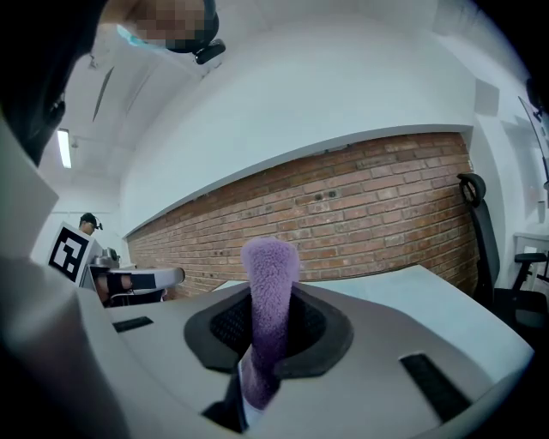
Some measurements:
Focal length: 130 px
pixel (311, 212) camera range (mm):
668
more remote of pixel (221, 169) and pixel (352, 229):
pixel (221, 169)
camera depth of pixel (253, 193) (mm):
792
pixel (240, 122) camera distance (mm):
667
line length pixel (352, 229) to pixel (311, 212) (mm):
229
